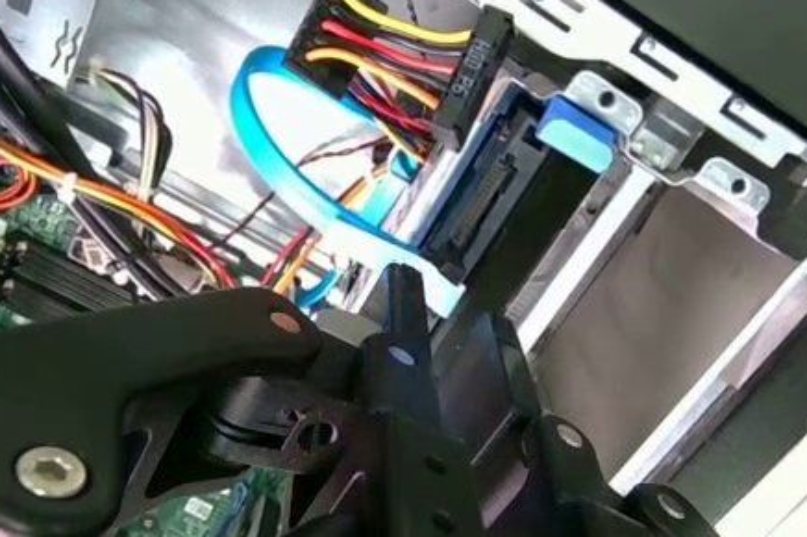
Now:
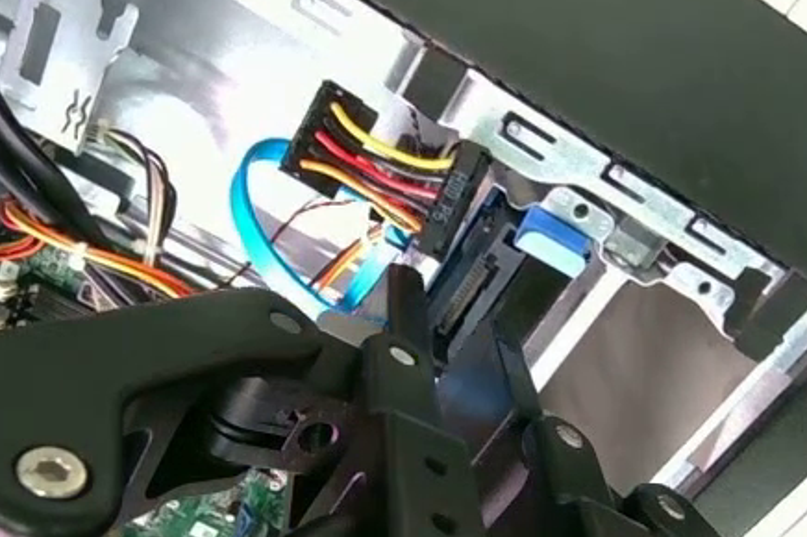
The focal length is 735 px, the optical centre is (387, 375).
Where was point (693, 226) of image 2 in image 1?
[729, 108]
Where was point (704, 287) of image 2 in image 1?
[737, 186]
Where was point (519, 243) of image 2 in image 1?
[541, 135]
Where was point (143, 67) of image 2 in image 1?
[137, 11]
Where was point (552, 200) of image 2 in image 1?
[576, 88]
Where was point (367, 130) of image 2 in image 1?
[379, 12]
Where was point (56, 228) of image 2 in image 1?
[45, 159]
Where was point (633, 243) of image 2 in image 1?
[661, 143]
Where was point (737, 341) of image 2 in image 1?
[773, 242]
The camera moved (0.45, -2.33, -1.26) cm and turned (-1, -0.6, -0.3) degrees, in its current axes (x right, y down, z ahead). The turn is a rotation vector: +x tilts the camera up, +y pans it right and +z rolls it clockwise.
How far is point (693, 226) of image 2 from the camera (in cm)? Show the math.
In image 1: (729, 108)
Lens distortion: small
Without the rotation = (729, 108) rotated by (1, 0.6, 0.3) degrees = (742, 94)
Disparity in y = 94 - 226 = -132 px
Pixels from centre = 94 - 375 = -281 px
Depth = (focal length · move down - pixels from centre · move ahead) / disparity = (735 · (-2.33) - (-281) · (-1.26)) / (-132) = (-1712.55 - 354.06) / (-132) = -2066.61 / (-132) = 15.7 cm
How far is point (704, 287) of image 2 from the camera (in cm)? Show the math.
In image 1: (737, 186)
Lens distortion: small
Without the rotation = (737, 186) rotated by (1, 0.6, 0.3) degrees = (749, 173)
Disparity in y = 173 - 287 = -114 px
Pixels from centre = 173 - 375 = -202 px
Depth = (focal length · move down - pixels from centre · move ahead) / disparity = (735 · (-2.33) - (-202) · (-1.26)) / (-114) = (-1712.55 - 254.52) / (-114) = -1967.07 / (-114) = 17.3 cm
